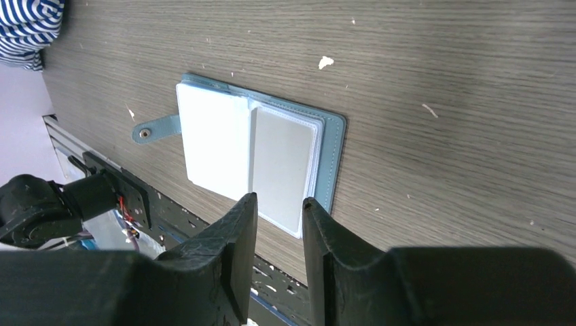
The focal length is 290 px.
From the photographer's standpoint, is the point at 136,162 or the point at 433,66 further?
the point at 136,162

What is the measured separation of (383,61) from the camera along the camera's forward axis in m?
0.15

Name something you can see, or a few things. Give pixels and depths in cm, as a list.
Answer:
- greyish card (285,163): 20.9 cm

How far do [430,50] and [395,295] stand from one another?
135 mm

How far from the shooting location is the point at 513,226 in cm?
14.1

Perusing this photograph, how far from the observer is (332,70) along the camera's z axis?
17.2 centimetres

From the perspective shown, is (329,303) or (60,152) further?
(60,152)

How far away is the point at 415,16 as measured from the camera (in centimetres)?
13.6

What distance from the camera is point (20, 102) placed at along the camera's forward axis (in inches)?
22.38

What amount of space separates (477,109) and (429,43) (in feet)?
0.12

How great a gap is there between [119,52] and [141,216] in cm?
23.1

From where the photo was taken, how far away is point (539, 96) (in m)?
0.12

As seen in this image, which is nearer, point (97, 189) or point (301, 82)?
point (301, 82)

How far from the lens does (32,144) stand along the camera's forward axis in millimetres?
612

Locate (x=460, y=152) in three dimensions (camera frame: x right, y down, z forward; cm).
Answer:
(8.7, -0.7, 14.4)

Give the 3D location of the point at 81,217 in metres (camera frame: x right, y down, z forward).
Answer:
(-0.291, 0.073, 0.417)

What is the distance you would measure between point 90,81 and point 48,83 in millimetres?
204

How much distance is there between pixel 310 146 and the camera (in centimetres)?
19.1
